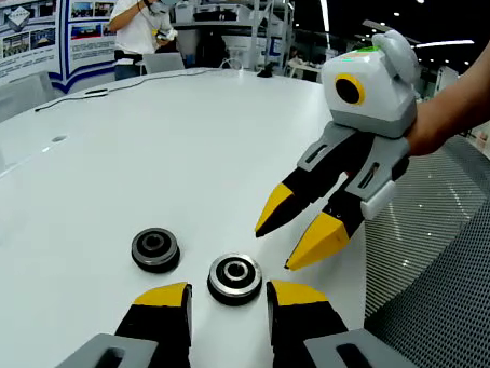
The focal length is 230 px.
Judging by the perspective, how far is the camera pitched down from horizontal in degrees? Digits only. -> 34
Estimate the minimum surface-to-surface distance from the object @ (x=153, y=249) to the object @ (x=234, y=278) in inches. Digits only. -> 1.3
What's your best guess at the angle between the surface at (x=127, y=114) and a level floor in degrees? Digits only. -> 0
